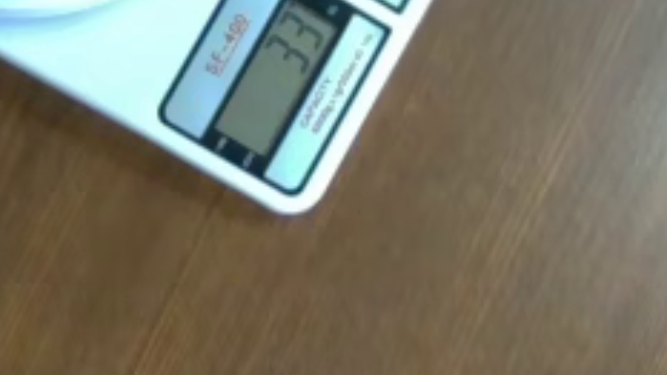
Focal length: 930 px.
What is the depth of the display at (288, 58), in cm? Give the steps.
Actual span ≈ 5.1 cm
Opposite edges: (240, 142), (314, 13)
Span in pixels = √((314 − 240)² + (142 − 13)²) = 149 px
Depth = focal length × actual span ÷ span in pixels = 930 × 5.1 ÷ 149 = 31.8 cm
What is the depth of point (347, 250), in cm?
33.3
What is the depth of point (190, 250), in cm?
33.2
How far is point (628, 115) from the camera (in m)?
0.338
